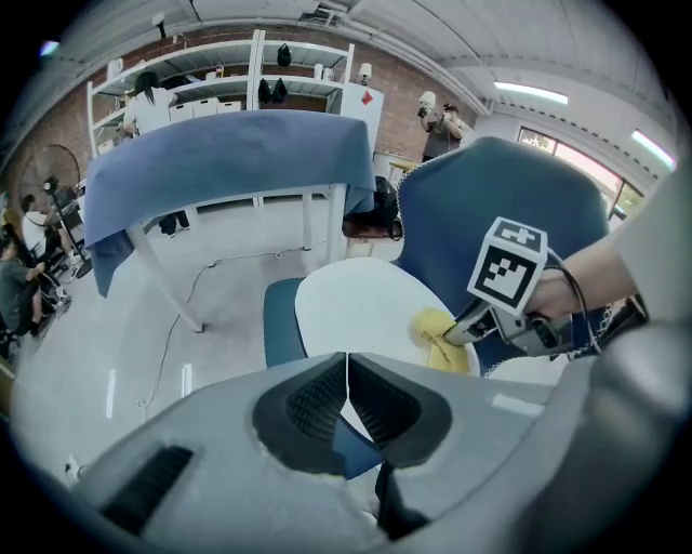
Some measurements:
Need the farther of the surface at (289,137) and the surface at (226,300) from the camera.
the surface at (226,300)
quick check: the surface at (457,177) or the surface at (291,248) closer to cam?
the surface at (457,177)
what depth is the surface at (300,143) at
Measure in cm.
32.7 centimeters
